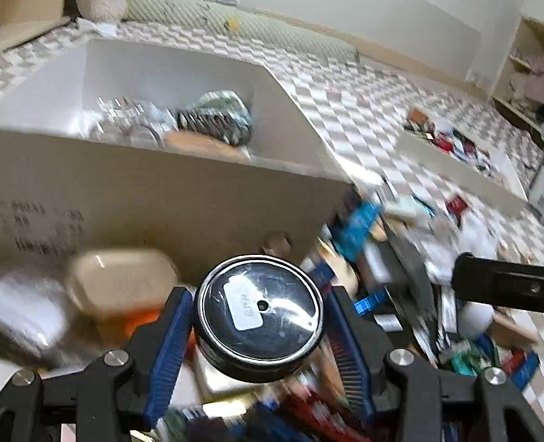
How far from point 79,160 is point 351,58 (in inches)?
48.46

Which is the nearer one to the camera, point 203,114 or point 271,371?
point 271,371

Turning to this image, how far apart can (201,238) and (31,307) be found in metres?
0.127

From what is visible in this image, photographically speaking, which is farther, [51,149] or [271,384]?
[271,384]

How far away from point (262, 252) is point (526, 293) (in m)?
0.183

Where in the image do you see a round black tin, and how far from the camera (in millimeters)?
(259, 321), 109 millimeters

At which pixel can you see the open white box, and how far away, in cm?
[152, 176], 18.3 cm

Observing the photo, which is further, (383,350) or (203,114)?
(203,114)

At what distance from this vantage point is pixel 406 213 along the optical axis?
375 mm

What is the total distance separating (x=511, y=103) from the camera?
1342mm

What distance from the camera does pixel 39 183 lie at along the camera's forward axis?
0.165 meters

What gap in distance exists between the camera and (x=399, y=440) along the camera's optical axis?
5.3 cm

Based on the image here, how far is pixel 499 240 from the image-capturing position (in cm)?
43.6

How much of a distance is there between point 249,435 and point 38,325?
13.8 centimetres

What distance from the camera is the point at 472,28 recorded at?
1194mm

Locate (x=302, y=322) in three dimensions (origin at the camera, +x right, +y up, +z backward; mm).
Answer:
(11, -36, -111)

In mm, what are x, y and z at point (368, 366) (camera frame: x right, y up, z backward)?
(26, -38, -78)

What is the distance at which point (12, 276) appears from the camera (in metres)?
0.172

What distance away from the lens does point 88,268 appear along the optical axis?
0.542 ft
